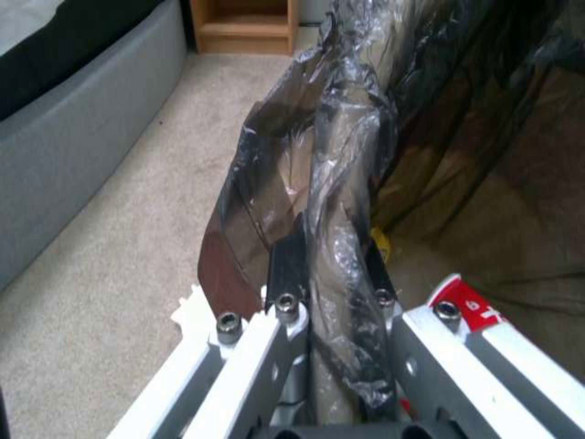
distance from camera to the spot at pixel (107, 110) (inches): 28
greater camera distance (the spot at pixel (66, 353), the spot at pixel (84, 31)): spot at pixel (84, 31)
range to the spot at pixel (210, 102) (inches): 38
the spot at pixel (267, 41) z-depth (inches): 48
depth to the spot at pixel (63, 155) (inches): 24
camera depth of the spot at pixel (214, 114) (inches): 36
